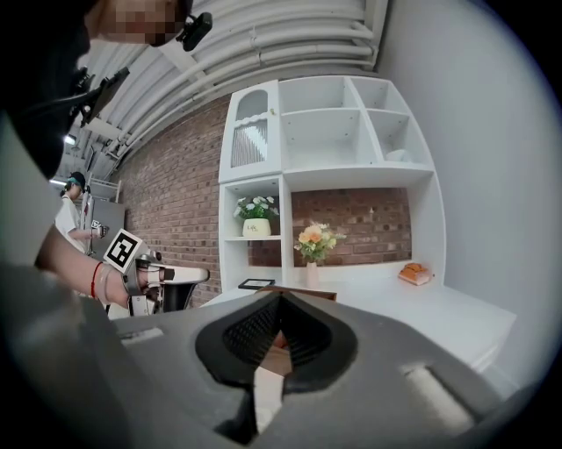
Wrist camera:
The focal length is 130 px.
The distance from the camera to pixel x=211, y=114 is 1.041 m.
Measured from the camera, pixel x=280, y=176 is 0.507 m away.
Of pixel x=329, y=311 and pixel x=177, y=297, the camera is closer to pixel x=329, y=311.
